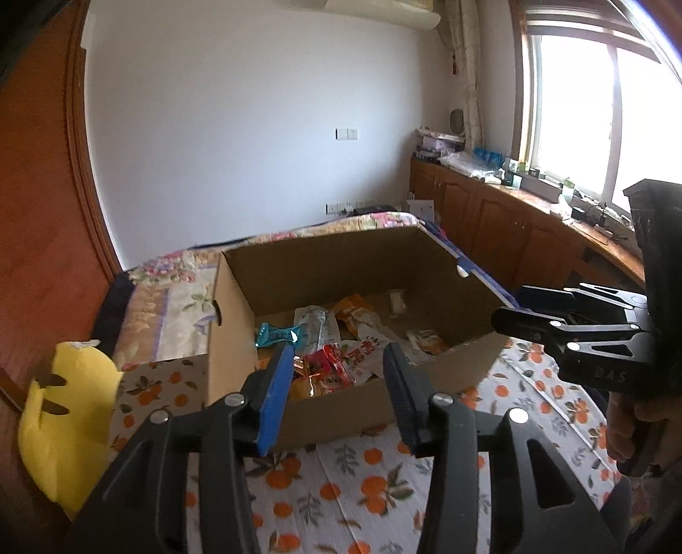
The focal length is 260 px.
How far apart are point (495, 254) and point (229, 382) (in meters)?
1.649

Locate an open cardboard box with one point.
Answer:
(332, 409)

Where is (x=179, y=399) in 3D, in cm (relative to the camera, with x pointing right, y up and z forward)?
(-20.8, -15.3, 27.0)

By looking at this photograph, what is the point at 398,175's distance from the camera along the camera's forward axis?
2052mm

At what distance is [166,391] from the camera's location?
0.275m

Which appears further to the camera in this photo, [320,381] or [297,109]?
[297,109]

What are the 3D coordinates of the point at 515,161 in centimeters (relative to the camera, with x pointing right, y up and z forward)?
(120.7, 83.0, 135.7)

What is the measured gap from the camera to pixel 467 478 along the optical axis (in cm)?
4.5

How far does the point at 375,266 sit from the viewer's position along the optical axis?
413 mm

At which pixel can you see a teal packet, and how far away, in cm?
(277, 334), 34.8 cm

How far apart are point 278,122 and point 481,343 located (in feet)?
5.987

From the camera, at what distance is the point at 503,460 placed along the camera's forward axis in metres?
0.053

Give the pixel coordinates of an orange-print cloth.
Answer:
[362, 481]

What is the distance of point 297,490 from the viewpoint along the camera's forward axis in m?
0.197

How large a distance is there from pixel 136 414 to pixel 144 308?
2.013 feet

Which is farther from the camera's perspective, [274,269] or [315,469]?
[274,269]

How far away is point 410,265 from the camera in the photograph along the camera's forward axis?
0.430 m

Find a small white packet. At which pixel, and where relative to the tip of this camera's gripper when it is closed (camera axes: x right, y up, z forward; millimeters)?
[397,302], offset (94, 2, 285)

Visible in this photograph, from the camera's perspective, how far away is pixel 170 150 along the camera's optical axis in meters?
1.335

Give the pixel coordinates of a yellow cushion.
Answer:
(64, 425)

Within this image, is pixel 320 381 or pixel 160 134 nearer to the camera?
pixel 320 381

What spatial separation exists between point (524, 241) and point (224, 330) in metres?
1.504
